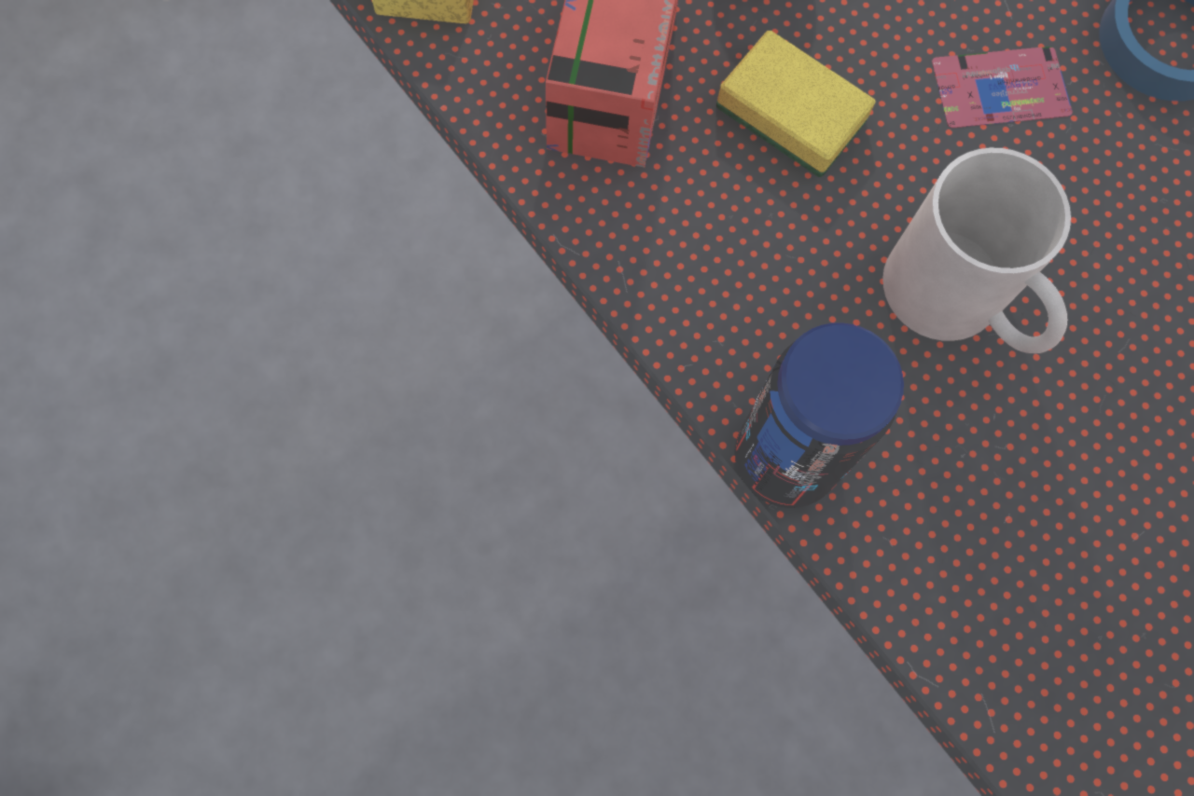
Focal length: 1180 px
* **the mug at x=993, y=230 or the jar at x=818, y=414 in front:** The jar
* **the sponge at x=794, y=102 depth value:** 76 centimetres
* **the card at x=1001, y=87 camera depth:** 80 centimetres
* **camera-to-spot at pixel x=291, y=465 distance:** 167 centimetres
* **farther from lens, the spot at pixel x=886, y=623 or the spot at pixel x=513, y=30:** The spot at pixel x=513, y=30
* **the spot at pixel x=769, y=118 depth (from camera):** 76 centimetres
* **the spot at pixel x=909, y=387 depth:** 73 centimetres
